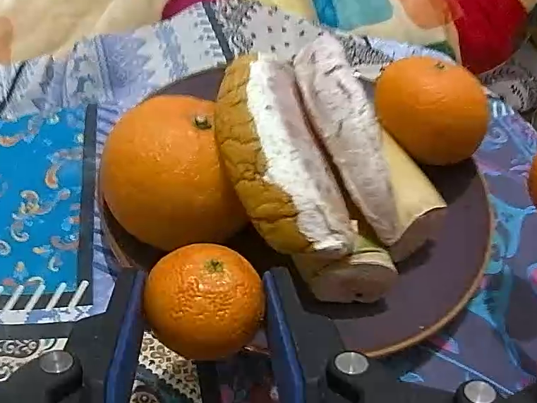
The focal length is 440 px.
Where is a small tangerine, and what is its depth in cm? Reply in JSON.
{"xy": [203, 300], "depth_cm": 10.3}
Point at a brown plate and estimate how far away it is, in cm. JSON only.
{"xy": [452, 281], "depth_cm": 15.9}
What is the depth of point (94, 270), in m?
0.184
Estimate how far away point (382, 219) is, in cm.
14.6
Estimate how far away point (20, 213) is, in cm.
20.5
